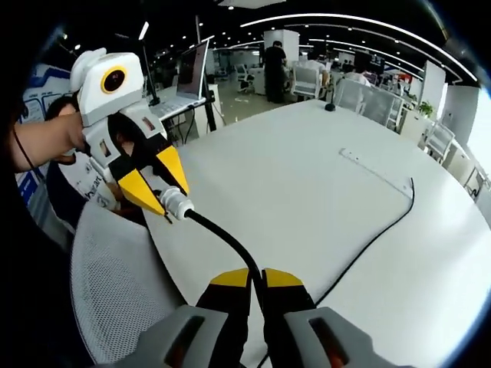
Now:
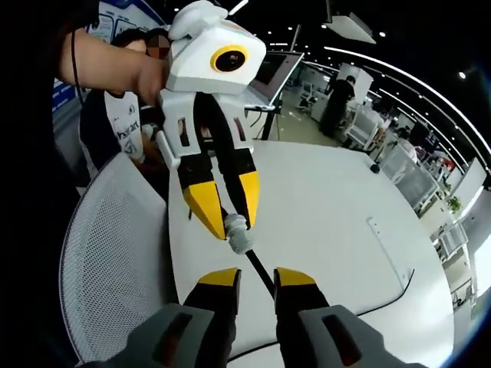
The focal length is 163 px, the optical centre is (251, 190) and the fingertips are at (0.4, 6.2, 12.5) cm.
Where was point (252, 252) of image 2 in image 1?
[192, 212]
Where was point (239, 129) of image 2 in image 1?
[149, 124]
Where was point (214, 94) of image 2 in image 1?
[120, 111]
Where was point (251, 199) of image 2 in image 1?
[176, 170]
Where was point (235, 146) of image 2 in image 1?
[147, 137]
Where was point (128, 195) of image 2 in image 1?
[108, 234]
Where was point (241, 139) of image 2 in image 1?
[151, 130]
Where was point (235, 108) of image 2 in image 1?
[140, 111]
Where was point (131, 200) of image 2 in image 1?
[114, 238]
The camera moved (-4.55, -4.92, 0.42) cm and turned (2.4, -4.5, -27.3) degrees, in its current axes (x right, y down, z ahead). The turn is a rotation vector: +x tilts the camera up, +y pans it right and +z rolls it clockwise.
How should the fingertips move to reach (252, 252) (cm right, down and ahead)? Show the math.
In image 1: (192, 212)
Lens distortion: small
Without the rotation = (192, 212) rotated by (-2.4, 4.5, 27.3) degrees = (201, 192)
Parallax in y = 192 - 252 = -60 px
Pixels from centre = 192 - 190 = 2 px
Depth = (focal length * move down - pixels from centre * move ahead) / parallax = (163 * (-4.92) - 2 * 0.42) / (-60) = (-801.96 - 0.84) / (-60) = -802.8 / (-60) = 13.4 cm
Right of the camera ~ 0.1 cm
Down from the camera ~ 5.4 cm
From the fingertips = (right, down, depth) - fingertips = (0.1, 5.4, 13.4) - (0.4, 6.2, 12.5) = (-0.3, -0.8, 0.9) cm
Between the fingers? maybe
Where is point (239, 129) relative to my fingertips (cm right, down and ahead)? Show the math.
In image 1: (149, 124)
Lens distortion: too large to triangulate
Estimated depth ~ 14.3 cm
Right of the camera ~ -1.1 cm
Down from the camera ~ -5.6 cm
From the fingertips = (right, down, depth) - fingertips = (-1.1, -5.6, 14.3) - (0.4, 6.2, 12.5) = (-1.5, -11.8, 1.8) cm
Between the fingers? no
